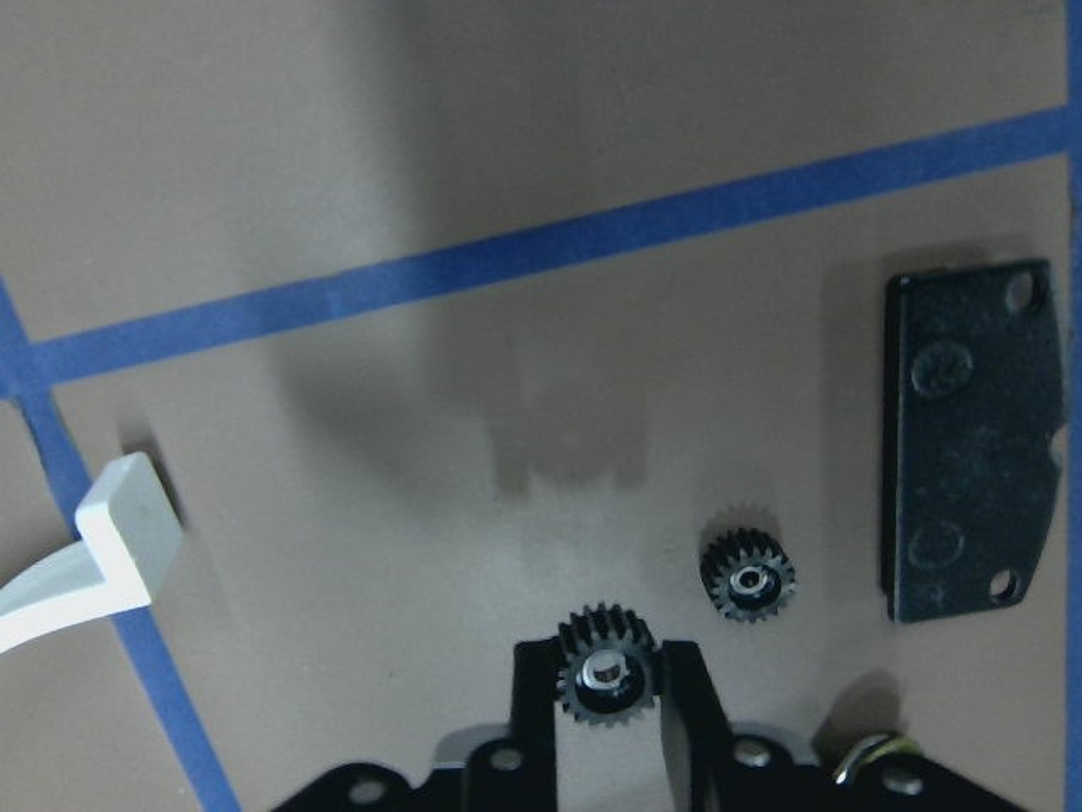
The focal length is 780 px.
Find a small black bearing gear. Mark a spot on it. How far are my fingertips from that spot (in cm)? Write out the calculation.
Where the fingertips would meet: at (606, 690), depth ≈ 16.0 cm
Small black bearing gear: at (749, 579), depth ≈ 19.6 cm
Ahead = object depth − fingertip depth = 19.6 − 16.0 = 3.6 cm
Right of the fingertips ≈ 3.9 cm
Down from the fingertips ≈ -1.5 cm
Distance = √(ahead² + right² + down²) = √(3.6² + 3.9² + (-1.5)²) = 5.5 cm
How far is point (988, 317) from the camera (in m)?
0.17
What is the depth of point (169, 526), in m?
0.18
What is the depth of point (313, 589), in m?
0.20
